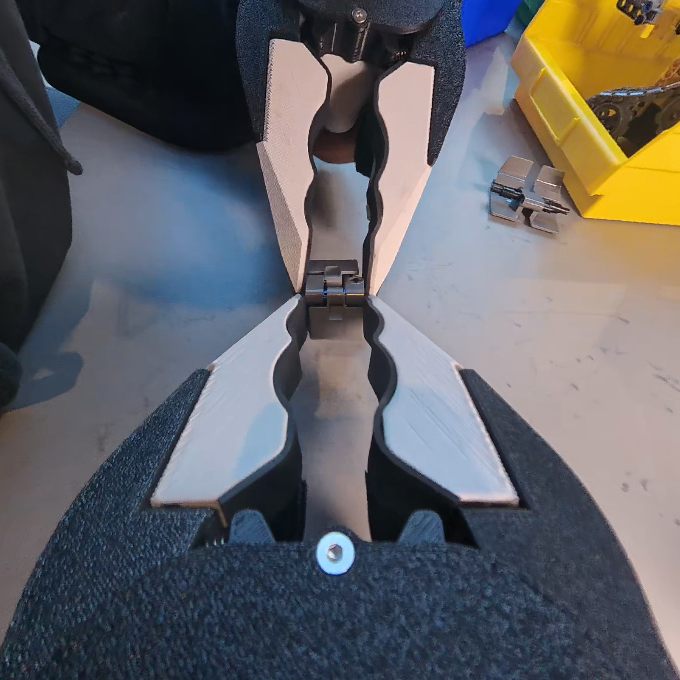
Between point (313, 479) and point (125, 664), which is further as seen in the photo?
point (313, 479)

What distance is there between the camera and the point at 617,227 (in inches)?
11.22

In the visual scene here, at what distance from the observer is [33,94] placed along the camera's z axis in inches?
7.00

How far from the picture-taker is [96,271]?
19.0cm

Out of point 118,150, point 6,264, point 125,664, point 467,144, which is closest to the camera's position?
point 125,664

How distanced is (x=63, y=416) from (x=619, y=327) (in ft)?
1.067

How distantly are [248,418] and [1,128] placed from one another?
190mm

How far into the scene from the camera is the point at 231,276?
20.3 cm

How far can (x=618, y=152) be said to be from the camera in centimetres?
24.0

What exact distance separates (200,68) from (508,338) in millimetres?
280

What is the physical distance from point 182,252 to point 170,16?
16.0 cm

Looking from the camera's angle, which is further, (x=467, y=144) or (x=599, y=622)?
(x=467, y=144)

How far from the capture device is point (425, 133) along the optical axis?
0.146 meters

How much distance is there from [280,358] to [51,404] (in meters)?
0.129

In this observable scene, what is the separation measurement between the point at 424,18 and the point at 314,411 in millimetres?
178

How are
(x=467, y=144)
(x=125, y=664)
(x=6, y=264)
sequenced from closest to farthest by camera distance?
(x=125, y=664) < (x=6, y=264) < (x=467, y=144)

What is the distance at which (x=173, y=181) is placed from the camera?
232 millimetres

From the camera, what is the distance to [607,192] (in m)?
0.253

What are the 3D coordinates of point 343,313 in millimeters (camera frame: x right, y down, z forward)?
(1, -11, 150)

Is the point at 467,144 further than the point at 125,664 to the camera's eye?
Yes

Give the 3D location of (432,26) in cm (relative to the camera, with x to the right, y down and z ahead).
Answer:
(3.9, -13.3, 14.2)

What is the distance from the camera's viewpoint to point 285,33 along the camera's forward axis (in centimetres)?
13.5

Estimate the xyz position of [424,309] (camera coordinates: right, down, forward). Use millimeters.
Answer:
(53, -19, 213)
